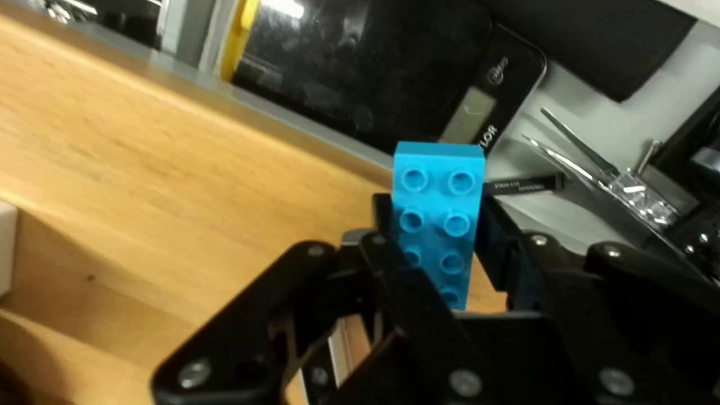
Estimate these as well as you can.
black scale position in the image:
[366, 61]
